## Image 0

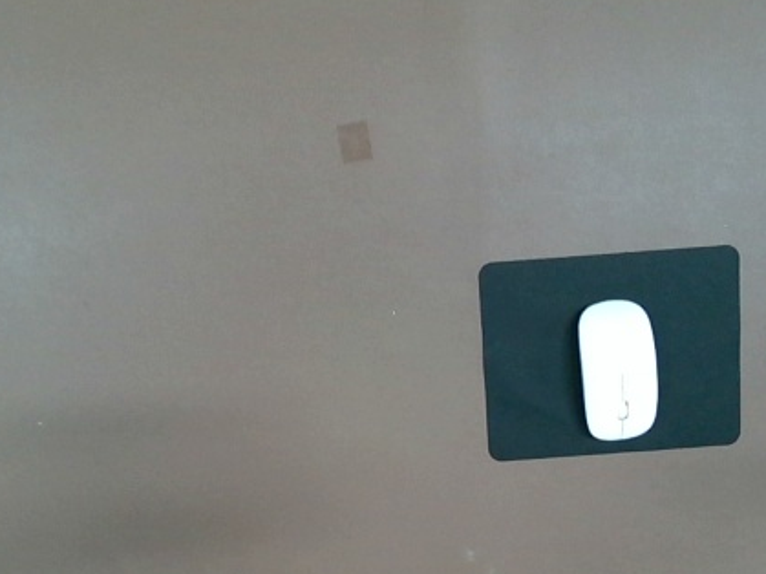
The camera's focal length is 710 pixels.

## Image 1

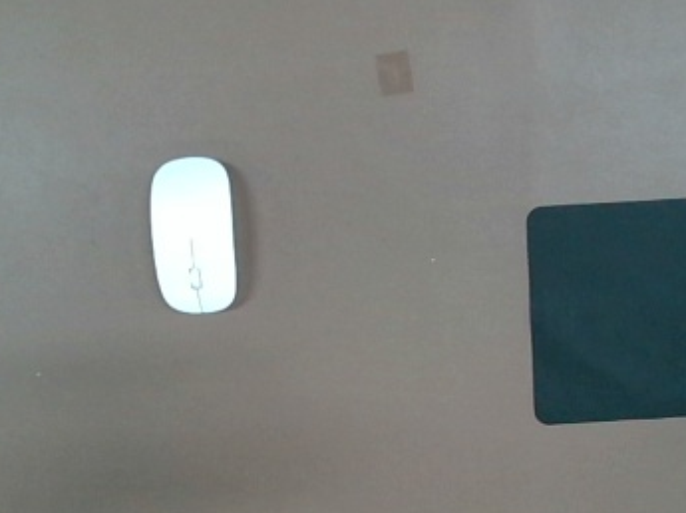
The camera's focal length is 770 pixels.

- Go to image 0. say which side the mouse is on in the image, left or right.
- right
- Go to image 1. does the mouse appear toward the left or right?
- left
